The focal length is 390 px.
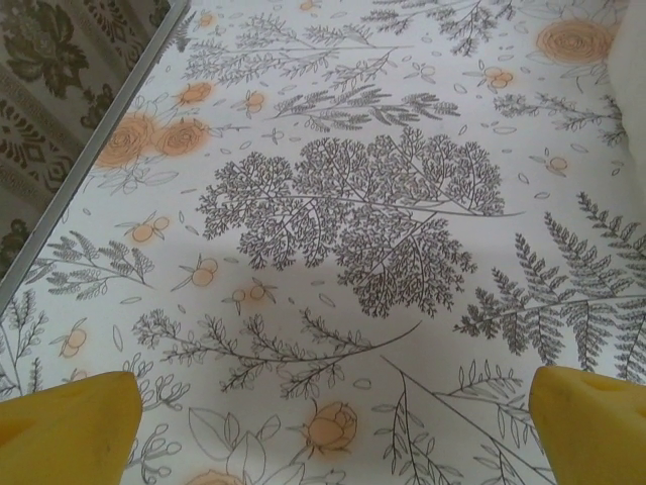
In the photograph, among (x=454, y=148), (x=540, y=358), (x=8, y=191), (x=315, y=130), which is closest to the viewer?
(x=540, y=358)

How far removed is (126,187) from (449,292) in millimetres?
189

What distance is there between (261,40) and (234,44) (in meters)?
0.020

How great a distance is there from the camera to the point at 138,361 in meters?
0.177

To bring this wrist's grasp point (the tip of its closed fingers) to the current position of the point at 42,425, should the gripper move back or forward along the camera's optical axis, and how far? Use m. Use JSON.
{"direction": "back", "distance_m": 0.027}

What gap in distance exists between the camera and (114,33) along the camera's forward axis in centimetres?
34.7

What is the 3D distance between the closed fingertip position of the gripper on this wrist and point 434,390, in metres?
0.075

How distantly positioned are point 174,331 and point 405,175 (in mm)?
136

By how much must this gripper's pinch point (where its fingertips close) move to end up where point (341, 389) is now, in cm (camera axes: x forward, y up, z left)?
(6.4, -2.5, -0.4)

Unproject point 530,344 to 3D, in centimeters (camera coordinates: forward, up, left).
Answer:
(15.5, -4.0, -8.1)

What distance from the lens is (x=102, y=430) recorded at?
0.264 ft

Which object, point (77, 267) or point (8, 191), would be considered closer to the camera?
point (77, 267)

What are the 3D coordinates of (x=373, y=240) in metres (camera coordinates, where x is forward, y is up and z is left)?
(0.188, 0.001, -0.023)

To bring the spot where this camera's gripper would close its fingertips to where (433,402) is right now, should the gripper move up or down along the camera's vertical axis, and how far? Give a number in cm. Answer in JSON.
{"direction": "down", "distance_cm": 2.7}

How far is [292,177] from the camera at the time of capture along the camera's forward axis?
214 millimetres

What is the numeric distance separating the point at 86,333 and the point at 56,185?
0.583ft

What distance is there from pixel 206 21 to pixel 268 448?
299 mm

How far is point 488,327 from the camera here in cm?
16.0

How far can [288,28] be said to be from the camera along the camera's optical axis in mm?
280

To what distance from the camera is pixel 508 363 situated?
0.153 meters

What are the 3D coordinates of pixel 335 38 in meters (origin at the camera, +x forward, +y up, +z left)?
(0.265, 0.139, -0.006)

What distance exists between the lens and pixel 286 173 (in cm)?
21.6

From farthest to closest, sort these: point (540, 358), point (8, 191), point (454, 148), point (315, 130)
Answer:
1. point (8, 191)
2. point (315, 130)
3. point (454, 148)
4. point (540, 358)

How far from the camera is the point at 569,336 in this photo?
0.154 m

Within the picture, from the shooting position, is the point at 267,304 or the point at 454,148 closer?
the point at 267,304

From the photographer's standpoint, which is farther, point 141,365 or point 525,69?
point 525,69

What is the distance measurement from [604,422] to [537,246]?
0.117m
